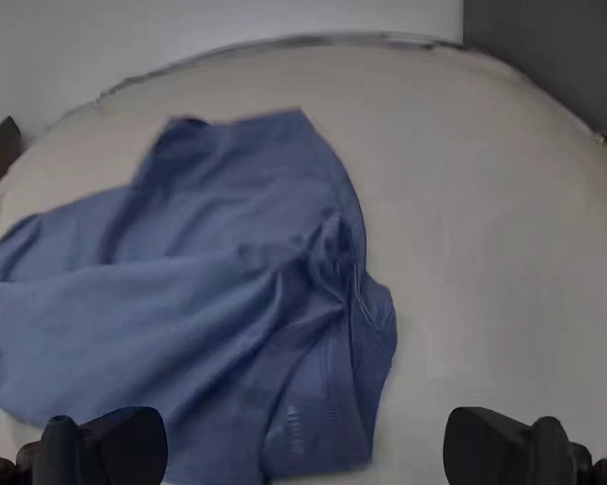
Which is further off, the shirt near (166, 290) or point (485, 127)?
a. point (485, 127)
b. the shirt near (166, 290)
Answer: a
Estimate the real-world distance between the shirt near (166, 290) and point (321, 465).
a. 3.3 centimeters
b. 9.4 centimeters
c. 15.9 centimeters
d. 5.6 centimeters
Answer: c
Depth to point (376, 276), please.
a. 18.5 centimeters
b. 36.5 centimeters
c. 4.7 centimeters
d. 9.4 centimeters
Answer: a
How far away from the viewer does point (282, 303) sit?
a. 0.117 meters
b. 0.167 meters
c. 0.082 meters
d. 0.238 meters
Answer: b
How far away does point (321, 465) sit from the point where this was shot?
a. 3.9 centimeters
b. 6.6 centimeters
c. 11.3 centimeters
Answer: c
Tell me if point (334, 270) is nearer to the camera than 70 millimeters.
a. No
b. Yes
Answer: a
